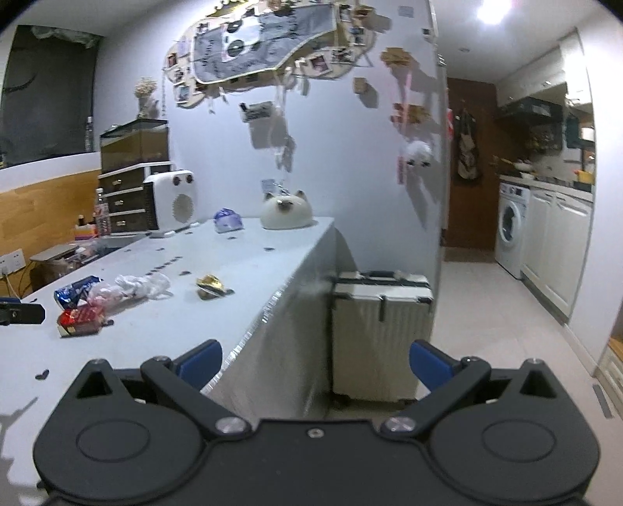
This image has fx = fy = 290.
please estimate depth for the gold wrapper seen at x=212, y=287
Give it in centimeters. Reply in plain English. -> Seen from the camera, the gold wrapper seen at x=212, y=287 lies at a depth of 48.3 cm.
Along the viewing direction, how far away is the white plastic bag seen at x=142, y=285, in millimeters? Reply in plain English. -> The white plastic bag seen at x=142, y=285 sits 468 mm from the camera.
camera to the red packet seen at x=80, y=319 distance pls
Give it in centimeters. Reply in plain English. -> Measured from the camera, the red packet seen at x=80, y=319 is 35.0 cm away.
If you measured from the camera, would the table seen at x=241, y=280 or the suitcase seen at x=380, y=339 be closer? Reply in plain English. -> Out of the table seen at x=241, y=280 and the suitcase seen at x=380, y=339, closest to the camera is the table.
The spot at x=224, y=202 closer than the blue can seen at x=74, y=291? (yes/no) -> no
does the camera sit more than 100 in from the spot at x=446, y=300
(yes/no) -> no
